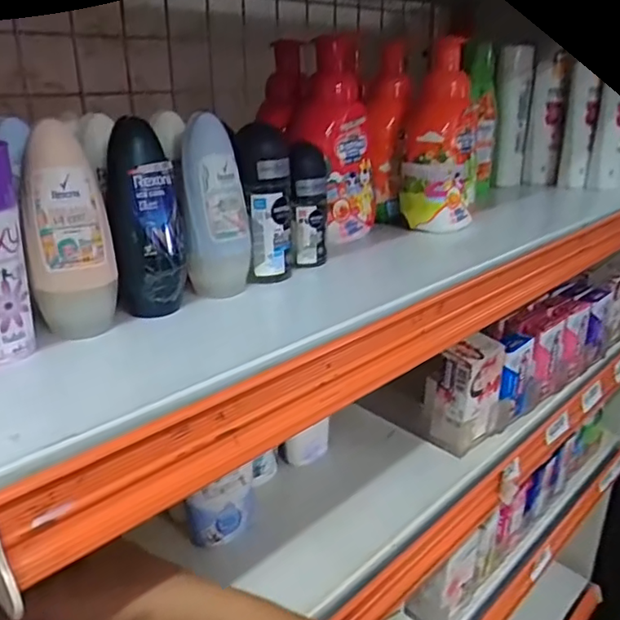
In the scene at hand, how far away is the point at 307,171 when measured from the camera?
418 mm

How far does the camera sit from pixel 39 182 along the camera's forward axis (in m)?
0.286

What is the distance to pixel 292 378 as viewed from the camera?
30.0 cm

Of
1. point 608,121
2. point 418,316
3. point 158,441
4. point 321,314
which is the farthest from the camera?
point 608,121

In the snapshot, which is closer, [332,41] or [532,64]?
[332,41]

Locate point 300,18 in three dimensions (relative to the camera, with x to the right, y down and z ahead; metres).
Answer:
(-0.012, -0.362, 0.725)

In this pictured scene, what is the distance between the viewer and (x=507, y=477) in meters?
0.550

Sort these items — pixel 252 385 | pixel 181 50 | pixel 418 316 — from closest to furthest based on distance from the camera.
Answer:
1. pixel 252 385
2. pixel 418 316
3. pixel 181 50

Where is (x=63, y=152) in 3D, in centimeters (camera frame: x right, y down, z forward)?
(-12.4, -7.9, 29.3)

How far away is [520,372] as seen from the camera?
0.585 meters

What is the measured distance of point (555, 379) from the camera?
651 millimetres

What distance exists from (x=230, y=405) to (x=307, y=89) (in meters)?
0.315

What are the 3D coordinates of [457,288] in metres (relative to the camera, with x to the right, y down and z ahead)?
(0.100, -0.015, 0.395)

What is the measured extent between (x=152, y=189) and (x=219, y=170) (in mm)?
44

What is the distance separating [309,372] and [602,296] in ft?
1.797

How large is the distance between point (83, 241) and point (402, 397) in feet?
1.257

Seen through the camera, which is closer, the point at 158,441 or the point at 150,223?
the point at 158,441

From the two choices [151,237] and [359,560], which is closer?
[151,237]

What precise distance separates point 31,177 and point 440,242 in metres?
0.373

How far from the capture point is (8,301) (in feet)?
0.914

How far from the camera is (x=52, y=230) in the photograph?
11.46 inches

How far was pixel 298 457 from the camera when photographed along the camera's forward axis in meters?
0.538

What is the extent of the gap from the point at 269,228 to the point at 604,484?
763mm
